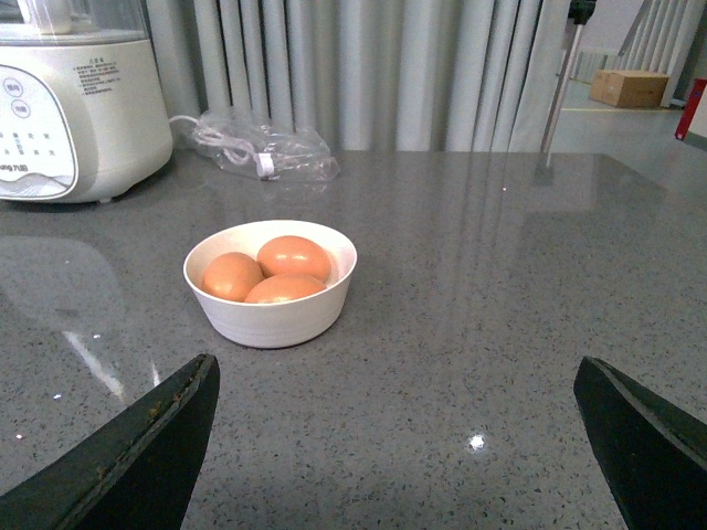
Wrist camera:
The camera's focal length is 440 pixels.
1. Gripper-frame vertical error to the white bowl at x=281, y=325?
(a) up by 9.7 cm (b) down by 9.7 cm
(b) down by 9.7 cm
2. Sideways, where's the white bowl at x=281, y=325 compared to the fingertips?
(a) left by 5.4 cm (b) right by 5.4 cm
(a) left by 5.4 cm
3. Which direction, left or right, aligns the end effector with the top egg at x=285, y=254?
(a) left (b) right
(a) left
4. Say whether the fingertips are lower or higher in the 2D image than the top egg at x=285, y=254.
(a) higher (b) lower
(b) lower
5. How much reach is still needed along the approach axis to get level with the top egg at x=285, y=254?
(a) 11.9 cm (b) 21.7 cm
(b) 21.7 cm
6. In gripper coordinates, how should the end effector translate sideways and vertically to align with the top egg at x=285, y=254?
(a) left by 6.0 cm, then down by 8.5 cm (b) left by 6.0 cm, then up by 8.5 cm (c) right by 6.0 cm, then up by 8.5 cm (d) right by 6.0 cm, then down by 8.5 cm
(a) left by 6.0 cm, then down by 8.5 cm
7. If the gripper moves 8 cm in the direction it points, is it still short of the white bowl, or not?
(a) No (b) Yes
(b) Yes
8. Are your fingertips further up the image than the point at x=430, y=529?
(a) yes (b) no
(a) yes
